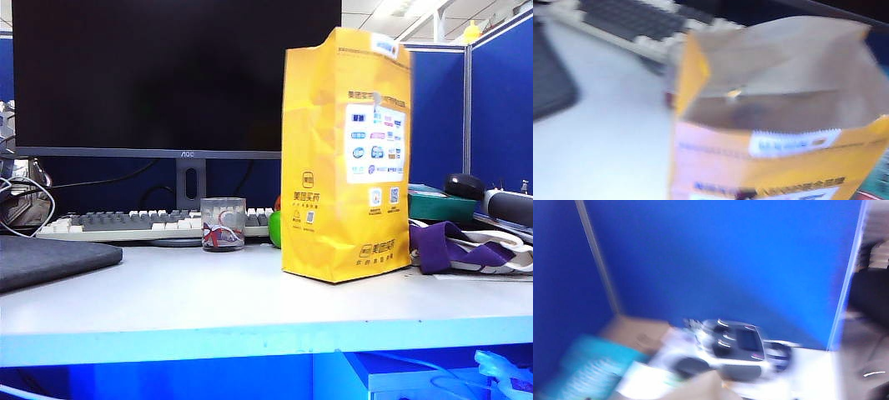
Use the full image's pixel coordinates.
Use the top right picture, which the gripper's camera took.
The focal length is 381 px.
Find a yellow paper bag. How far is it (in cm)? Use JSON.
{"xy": [775, 160], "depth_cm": 24.7}
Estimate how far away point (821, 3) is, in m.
0.51
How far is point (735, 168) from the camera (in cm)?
25.5
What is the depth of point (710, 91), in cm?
24.7
